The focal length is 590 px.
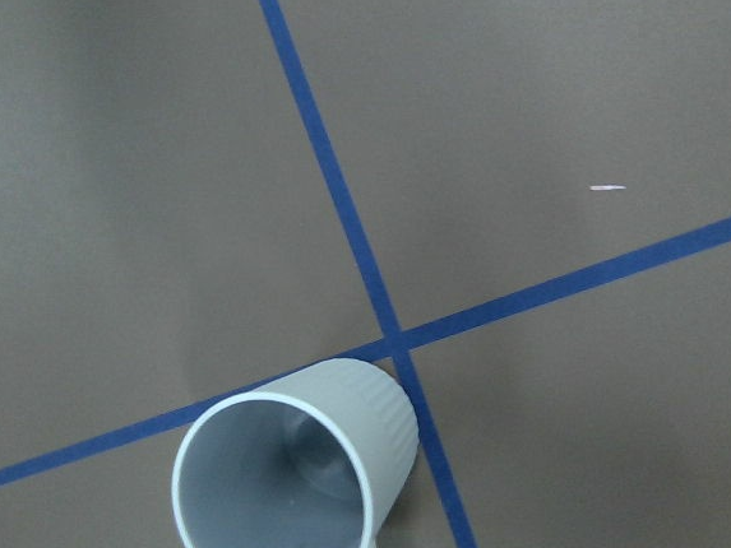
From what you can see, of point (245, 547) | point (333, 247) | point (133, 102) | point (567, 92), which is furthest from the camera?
point (133, 102)

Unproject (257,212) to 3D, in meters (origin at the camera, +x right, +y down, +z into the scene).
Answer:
(-0.059, -0.034, 0.321)

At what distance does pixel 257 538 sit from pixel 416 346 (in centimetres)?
11.6

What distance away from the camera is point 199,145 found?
329mm

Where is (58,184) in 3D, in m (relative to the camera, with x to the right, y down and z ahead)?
(-0.186, -0.055, 0.356)

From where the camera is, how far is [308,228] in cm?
31.3

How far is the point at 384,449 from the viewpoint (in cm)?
23.5

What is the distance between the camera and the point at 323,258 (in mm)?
312

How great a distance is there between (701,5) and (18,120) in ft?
1.239

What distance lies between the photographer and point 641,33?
0.267 meters

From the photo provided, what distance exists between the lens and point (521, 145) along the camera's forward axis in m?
0.283

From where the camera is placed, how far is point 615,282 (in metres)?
0.274

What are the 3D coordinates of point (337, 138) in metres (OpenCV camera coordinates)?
(-0.015, -0.071, 0.308)

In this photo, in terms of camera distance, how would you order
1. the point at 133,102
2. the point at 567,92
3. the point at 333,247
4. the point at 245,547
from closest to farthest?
the point at 245,547, the point at 567,92, the point at 333,247, the point at 133,102

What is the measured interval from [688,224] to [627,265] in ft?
0.102

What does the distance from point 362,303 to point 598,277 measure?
0.115m

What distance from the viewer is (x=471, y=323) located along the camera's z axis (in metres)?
0.292

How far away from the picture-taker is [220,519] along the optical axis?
249mm

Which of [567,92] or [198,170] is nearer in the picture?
[567,92]

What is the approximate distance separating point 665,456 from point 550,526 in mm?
63

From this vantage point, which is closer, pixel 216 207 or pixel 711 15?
pixel 711 15

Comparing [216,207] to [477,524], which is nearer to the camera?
[477,524]

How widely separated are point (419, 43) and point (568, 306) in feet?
0.487
